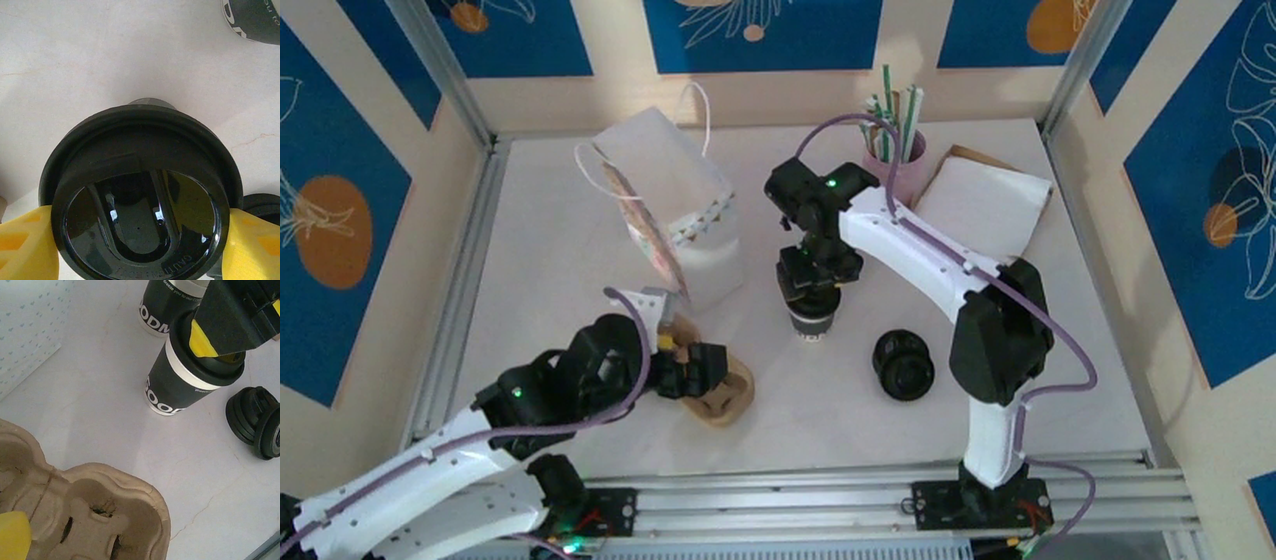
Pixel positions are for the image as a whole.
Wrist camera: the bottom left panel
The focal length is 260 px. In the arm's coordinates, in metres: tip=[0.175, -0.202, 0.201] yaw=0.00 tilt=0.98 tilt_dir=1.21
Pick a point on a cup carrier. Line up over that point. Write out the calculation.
Cup carrier: pixel (42, 493)
Spot straight below the gripper: (74, 538)
Offset right in the image ≈ -0.034 m
Offset up in the image ≈ 0.028 m
Image right, in the arm's axes = (cos(yaw), sin(yaw)) = (cos(0.00), sin(0.00)) = (1.000, 0.000)
Image up, in the arm's axes = (-sin(yaw), cos(yaw)) = (0.000, 1.000)
Move = offset right × image right + offset up × image up = -0.034 × (1.000, 0.000) + 0.028 × (0.000, 1.000) = (-0.034, 0.028) m
Goal = tip + move = (0.175, -0.202) + (-0.034, 0.028) = (0.141, -0.174) m
Distance to move = √((-0.034)² + 0.028²) = 0.044 m
Lined up already (within 0.02 m)? 0.044 ≥ 0.02, so no
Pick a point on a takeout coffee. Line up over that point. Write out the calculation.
Takeout coffee: pixel (183, 385)
Spot straight below the gripper: (74, 538)
Offset right in the image ≈ 0.080 m
Offset up in the image ≈ 0.142 m
Image right, in the arm's axes = (cos(yaw), sin(yaw)) = (cos(0.00), sin(0.00)) = (1.000, 0.000)
Image up, in the arm's axes = (-sin(yaw), cos(yaw)) = (0.000, 1.000)
Move = offset right × image right + offset up × image up = 0.080 × (1.000, 0.000) + 0.142 × (0.000, 1.000) = (0.080, 0.142) m
Goal = tip + move = (0.175, -0.202) + (0.080, 0.142) = (0.255, -0.060) m
Distance to move = √(0.080² + 0.142²) = 0.163 m
Lined up already (within 0.02 m)? 0.163 ≥ 0.02, so no
